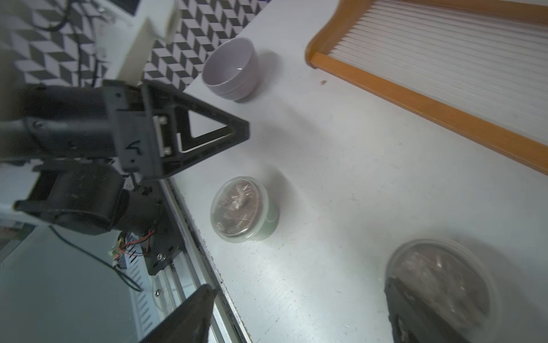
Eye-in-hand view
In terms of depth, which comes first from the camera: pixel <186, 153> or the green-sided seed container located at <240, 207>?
pixel <186, 153>
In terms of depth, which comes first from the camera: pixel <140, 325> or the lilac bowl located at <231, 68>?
pixel <140, 325>
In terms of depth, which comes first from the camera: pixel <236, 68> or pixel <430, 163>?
pixel <430, 163>
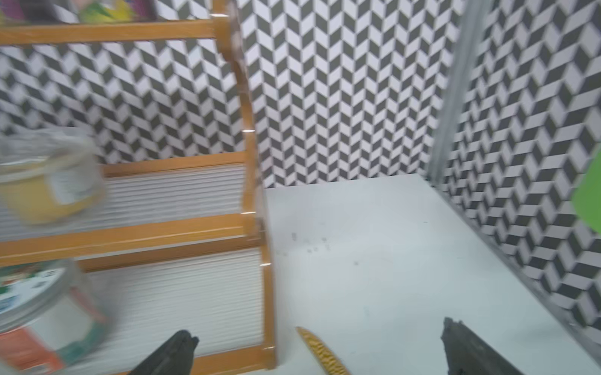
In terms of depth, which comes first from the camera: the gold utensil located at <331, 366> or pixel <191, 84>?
gold utensil located at <331, 366>
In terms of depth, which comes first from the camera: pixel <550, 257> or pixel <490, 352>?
pixel <490, 352>
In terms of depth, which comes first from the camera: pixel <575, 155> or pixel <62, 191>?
pixel <62, 191>
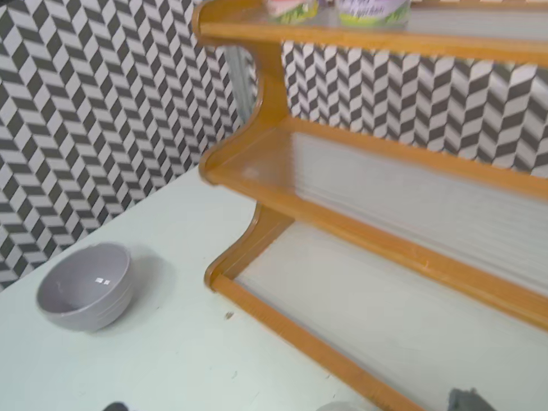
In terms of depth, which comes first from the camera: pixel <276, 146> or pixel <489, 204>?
pixel <489, 204>
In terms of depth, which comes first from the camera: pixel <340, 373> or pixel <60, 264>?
pixel <340, 373>
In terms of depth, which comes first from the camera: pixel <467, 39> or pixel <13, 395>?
pixel <467, 39>
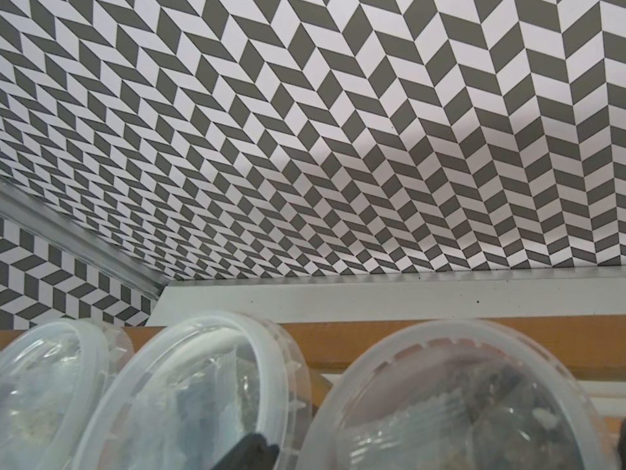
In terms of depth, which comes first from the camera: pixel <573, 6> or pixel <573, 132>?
pixel <573, 6>
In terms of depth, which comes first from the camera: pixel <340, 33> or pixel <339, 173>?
pixel <340, 33>
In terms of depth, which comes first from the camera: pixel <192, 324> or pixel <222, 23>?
pixel <192, 324>
